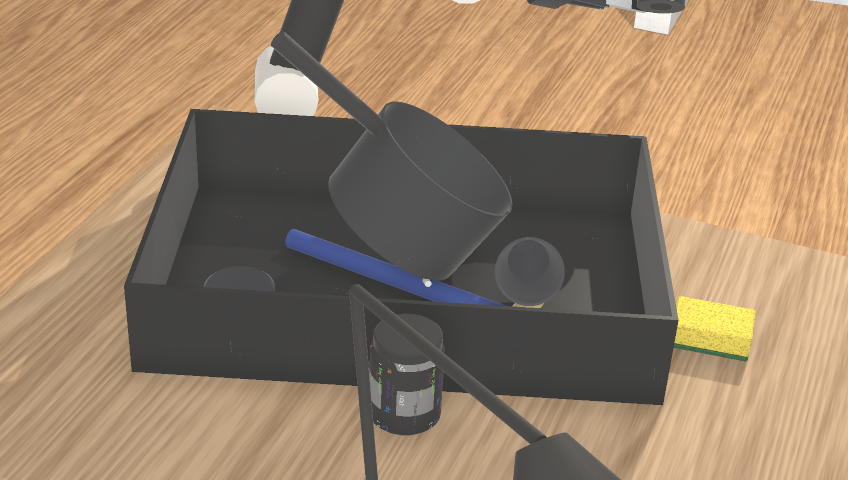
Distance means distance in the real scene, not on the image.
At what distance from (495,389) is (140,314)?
1.320 ft

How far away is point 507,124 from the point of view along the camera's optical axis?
4022mm

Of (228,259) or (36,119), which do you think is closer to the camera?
(228,259)

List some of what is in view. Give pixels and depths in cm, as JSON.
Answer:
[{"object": "cup", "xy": [529, 271], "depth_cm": 173.8}, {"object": "jar", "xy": [405, 379], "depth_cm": 147.9}]

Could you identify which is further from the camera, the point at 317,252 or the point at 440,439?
the point at 317,252

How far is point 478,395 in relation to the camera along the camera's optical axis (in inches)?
42.99

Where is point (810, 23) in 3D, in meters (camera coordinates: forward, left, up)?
(4.682, -1.278, 0.716)

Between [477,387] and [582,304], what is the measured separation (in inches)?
26.01

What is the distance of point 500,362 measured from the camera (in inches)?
61.72

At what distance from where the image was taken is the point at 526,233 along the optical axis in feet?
6.118

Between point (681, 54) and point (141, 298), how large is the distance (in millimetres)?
3179

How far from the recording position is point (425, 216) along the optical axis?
1.647 m

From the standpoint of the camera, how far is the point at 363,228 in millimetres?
1671

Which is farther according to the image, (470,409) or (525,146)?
(525,146)

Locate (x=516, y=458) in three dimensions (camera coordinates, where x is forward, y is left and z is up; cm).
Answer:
(101.8, -6.7, -15.7)

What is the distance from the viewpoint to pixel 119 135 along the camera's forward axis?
3873mm

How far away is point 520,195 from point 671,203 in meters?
1.874

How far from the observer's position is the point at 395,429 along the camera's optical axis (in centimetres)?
151.9
